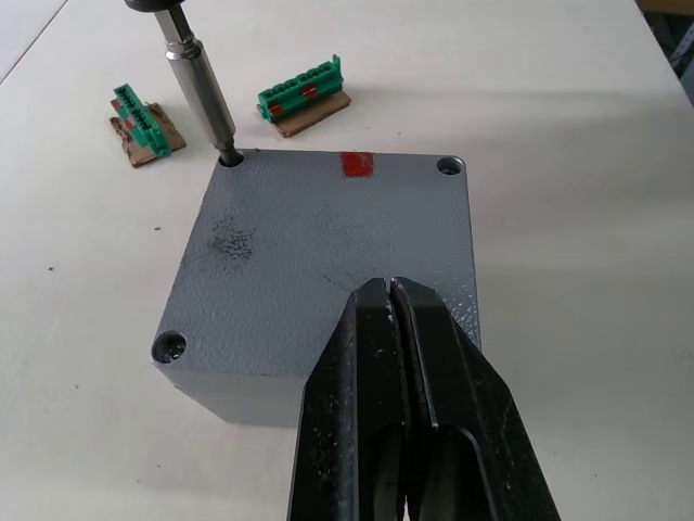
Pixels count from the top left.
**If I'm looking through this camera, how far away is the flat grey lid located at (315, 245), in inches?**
approximately 4.6 in

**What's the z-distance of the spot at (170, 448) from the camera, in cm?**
approximately 14.1 cm

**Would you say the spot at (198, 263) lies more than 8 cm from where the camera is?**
yes

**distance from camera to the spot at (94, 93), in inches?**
approximately 9.6 in

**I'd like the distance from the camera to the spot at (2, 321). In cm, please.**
approximately 16.8 cm

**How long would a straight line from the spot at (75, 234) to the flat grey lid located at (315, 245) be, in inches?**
approximately 5.4 in

